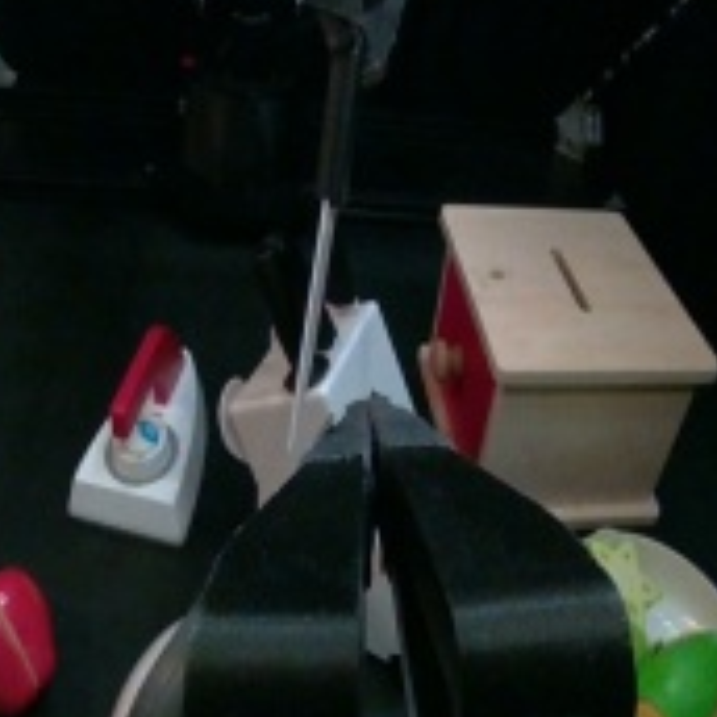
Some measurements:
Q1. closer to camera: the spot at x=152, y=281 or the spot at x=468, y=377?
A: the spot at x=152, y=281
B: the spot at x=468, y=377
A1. B

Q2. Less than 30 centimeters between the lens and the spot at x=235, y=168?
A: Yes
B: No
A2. B

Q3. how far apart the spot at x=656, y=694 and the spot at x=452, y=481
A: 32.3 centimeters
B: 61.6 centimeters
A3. A

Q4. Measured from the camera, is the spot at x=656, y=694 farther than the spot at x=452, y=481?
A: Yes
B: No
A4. A

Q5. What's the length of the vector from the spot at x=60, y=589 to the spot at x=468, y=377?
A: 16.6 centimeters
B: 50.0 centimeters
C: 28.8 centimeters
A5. C

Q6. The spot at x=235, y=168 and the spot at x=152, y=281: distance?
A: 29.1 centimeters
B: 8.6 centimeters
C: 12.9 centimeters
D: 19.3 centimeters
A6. C

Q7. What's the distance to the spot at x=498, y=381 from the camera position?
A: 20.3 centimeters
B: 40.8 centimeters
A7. B

